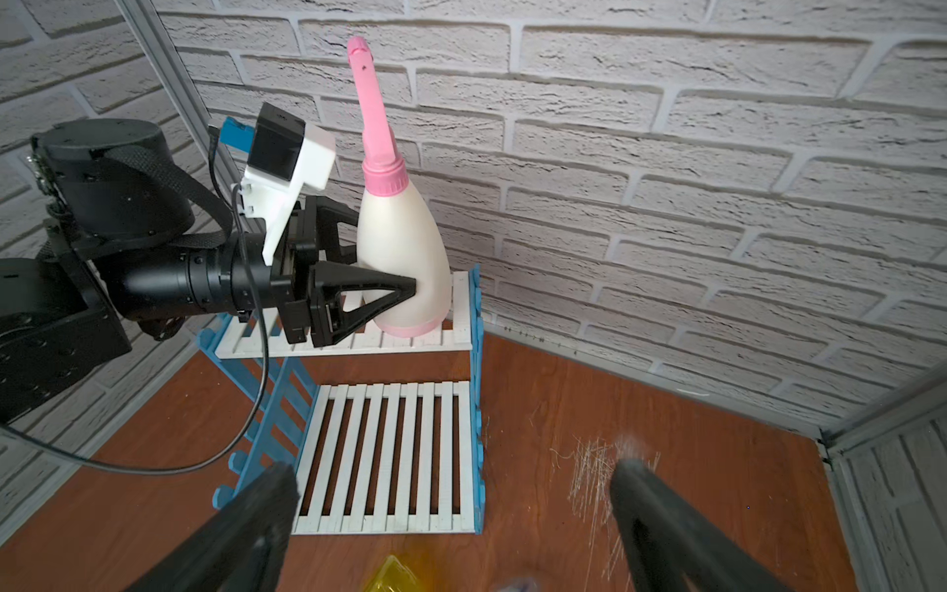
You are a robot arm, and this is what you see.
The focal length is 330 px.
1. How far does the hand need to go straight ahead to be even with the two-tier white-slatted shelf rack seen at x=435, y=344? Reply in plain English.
Along the tool axis, the two-tier white-slatted shelf rack seen at x=435, y=344 sits beyond the tool tip by 22.9cm.
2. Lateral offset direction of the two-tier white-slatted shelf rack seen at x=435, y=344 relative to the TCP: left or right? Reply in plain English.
Relative to my fingers, the two-tier white-slatted shelf rack seen at x=435, y=344 is on my left.
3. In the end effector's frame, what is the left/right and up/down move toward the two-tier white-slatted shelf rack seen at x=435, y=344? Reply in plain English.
The in-plane displacement from the gripper axis to the two-tier white-slatted shelf rack seen at x=435, y=344 amounts to 2.5cm left and 11.6cm down.
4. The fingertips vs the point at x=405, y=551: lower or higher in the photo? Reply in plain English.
In the photo, the fingertips appear higher than the point at x=405, y=551.
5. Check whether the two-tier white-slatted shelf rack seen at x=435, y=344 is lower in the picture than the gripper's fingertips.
No.
